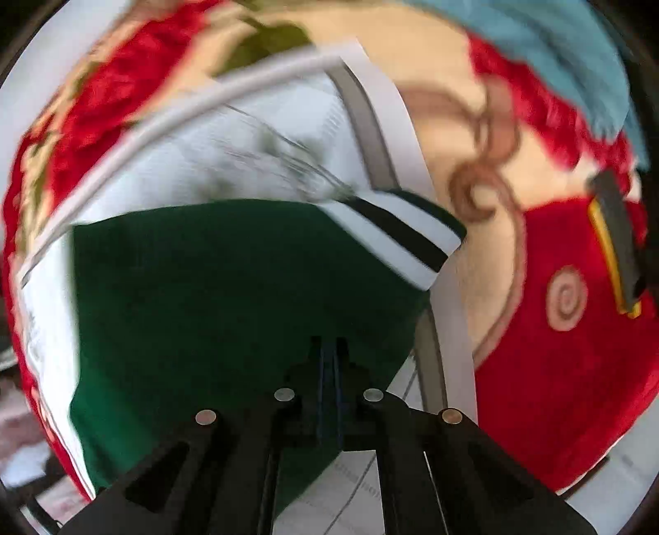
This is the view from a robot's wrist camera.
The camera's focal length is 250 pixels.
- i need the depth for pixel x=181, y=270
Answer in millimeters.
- Estimated at 149 millimeters.
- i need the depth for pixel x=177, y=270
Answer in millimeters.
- Estimated at 148 millimeters.
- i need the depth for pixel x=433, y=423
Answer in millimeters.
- Estimated at 69 millimeters.
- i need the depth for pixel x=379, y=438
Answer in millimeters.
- Estimated at 65 millimeters.
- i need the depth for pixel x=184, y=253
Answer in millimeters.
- Estimated at 151 millimeters.
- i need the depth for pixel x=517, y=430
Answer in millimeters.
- Estimated at 159 millimeters.
